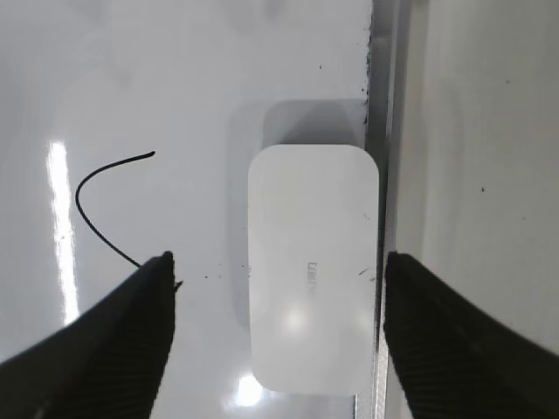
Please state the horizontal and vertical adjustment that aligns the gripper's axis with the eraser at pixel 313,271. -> You'd move 0.7 inches to the right and 1.8 inches down.
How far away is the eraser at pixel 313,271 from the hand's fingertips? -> It measures 3.4 inches.
